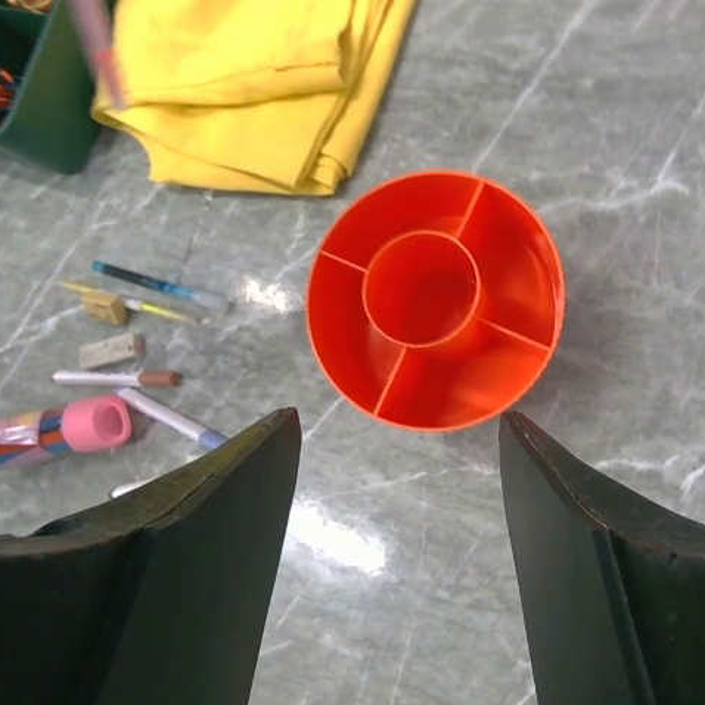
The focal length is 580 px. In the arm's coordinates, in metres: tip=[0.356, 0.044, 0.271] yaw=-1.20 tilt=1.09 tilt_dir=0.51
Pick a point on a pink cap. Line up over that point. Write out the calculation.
Pink cap: pixel (96, 424)
Going straight down, the gripper lands at: (513, 448)
Gap right in the image ≈ -0.311 m
Gap up in the image ≈ 0.018 m
Image right, in the arm's axes = (cos(yaw), sin(yaw)) = (cos(-1.20), sin(-1.20)) = (0.362, -0.932)
Image up, in the arm's axes = (-sin(yaw), cos(yaw)) = (0.932, 0.362)
Move = gap right × image right + gap up × image up = -0.311 × (0.362, -0.932) + 0.018 × (0.932, 0.362) = (-0.096, 0.296) m
Goal = tip + move = (0.356, 0.044) + (-0.096, 0.296) = (0.260, 0.340) m
Length of the move = √((-0.096)² + 0.296²) = 0.311 m
Lined up already (within 0.02 m)? 0.311 ≥ 0.02, so no
